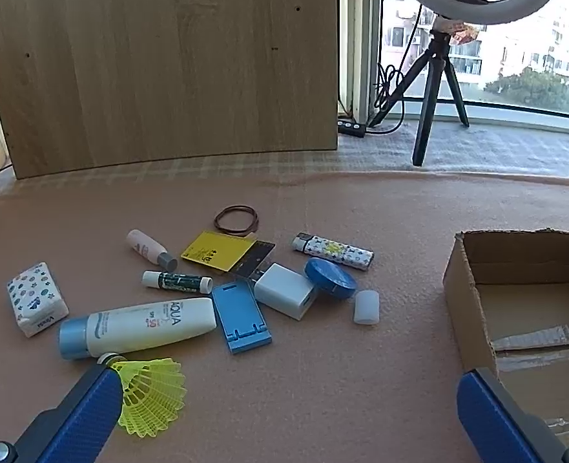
Roughly how far is the spot at (196,346) from the spot at (132,215) in the actual scene in millimetres? Answer in a sentence.
Answer: My estimate is 223 millimeters.
Seen from the camera, which is farther off, the spot at (132,215) or the spot at (520,447)? Answer in a sentence.
Answer: The spot at (132,215) is more distant.
What is the direct line distance between the spot at (415,69) and the spot at (181,451) in millimetres? Answer in a sentence.
Answer: It's about 558 millimeters.
If I drew a straight line from the spot at (350,194) to the spot at (262,83), how long would it be in millimetres? Tell me briefly.
Answer: About 198 millimeters apart.
